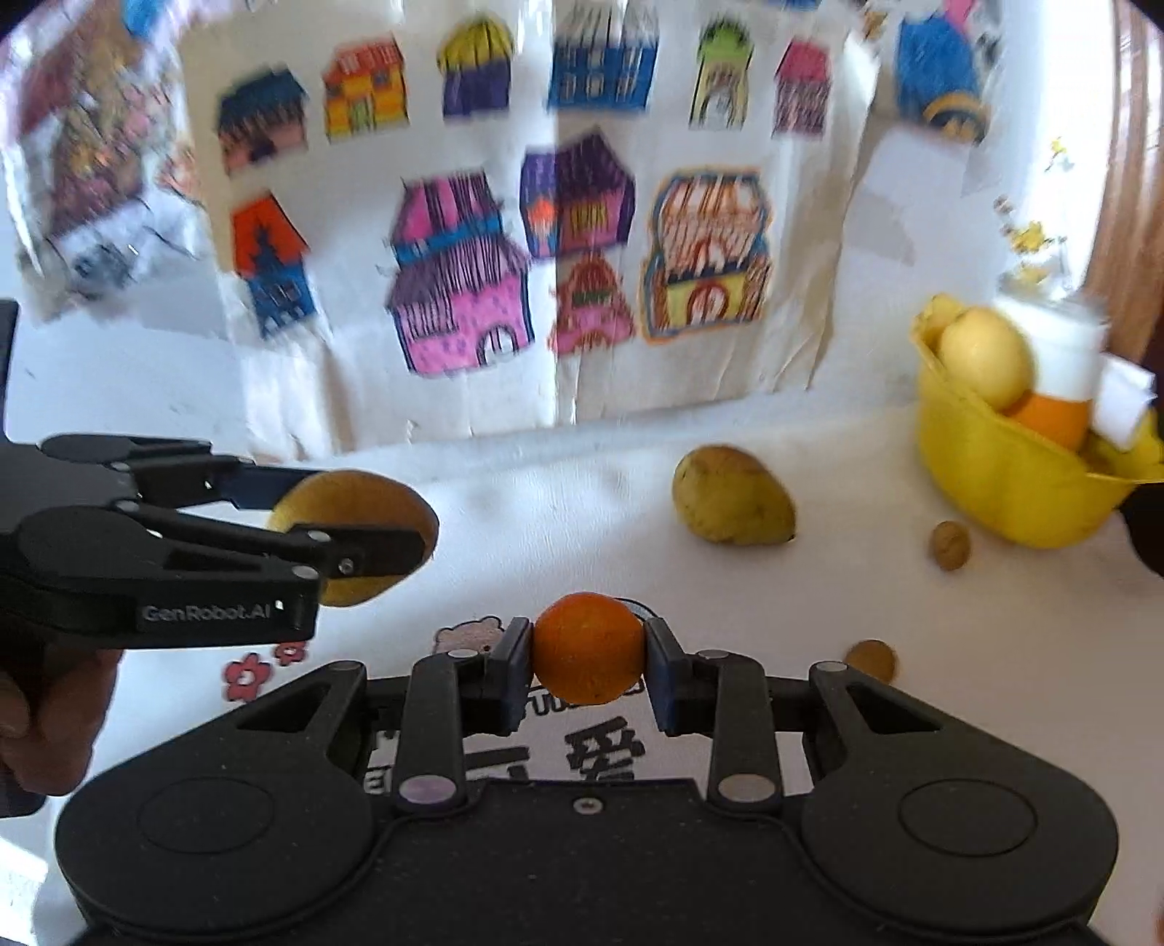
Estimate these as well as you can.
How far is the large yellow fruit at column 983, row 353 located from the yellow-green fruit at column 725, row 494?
7 inches.
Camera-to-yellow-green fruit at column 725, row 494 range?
11 inches.
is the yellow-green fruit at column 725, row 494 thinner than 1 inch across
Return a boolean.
False
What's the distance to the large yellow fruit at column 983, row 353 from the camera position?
9 inches.
